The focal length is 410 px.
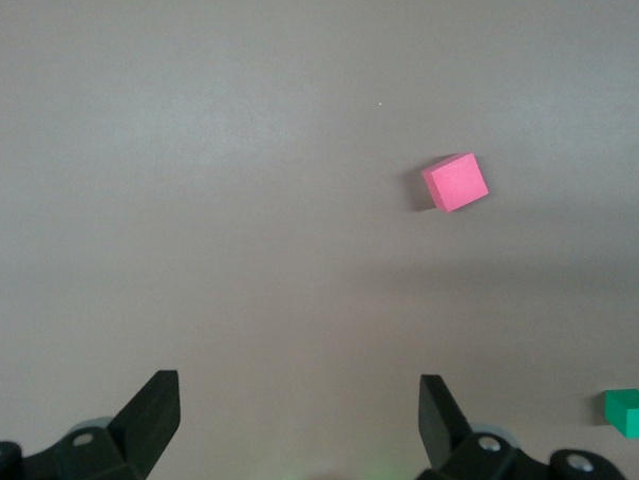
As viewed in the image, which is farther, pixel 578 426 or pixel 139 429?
pixel 578 426

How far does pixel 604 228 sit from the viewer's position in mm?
594

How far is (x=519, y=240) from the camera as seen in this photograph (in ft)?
1.980

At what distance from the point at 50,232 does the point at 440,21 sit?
0.654 metres

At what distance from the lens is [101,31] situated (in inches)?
22.68

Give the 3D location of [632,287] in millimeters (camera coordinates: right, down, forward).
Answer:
(475, 71, 608)

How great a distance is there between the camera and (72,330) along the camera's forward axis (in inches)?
26.19

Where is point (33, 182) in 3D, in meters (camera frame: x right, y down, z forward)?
(-0.434, -0.087, 0.622)

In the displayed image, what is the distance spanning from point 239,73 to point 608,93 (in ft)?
1.694

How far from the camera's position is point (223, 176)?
606 mm

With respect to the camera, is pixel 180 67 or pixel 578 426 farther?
pixel 578 426

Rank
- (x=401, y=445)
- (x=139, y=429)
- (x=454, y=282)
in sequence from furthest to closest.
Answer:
(x=401, y=445) > (x=454, y=282) > (x=139, y=429)

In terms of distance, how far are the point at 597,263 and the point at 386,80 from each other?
41.6 centimetres

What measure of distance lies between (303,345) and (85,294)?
0.357 metres

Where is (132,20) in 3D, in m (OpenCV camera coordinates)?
(-0.261, -0.306, 0.572)

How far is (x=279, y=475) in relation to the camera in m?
0.698

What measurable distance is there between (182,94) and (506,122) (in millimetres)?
463

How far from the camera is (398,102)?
0.575 m

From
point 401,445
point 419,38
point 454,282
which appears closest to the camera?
point 419,38

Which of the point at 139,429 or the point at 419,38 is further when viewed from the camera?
the point at 419,38

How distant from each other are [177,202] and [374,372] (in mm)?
405

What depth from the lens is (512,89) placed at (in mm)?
564

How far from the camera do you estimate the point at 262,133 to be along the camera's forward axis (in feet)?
1.943
